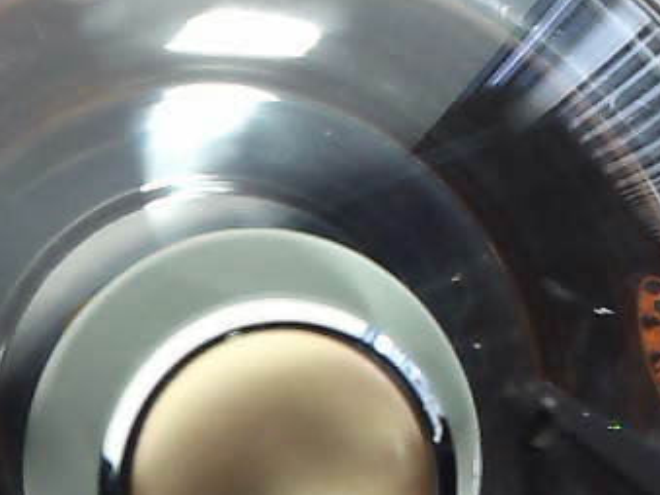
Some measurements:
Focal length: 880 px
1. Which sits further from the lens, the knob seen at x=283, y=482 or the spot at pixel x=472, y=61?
I think the spot at pixel x=472, y=61.
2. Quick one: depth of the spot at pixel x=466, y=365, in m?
The camera is 0.189 m from the spot at pixel x=466, y=365.
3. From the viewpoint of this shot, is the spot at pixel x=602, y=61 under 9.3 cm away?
No.
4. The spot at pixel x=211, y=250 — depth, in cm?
The spot at pixel x=211, y=250 sits about 12.7 cm away.
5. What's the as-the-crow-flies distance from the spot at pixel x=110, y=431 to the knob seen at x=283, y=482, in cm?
Just about 2.3 cm.
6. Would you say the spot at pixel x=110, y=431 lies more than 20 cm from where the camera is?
No.
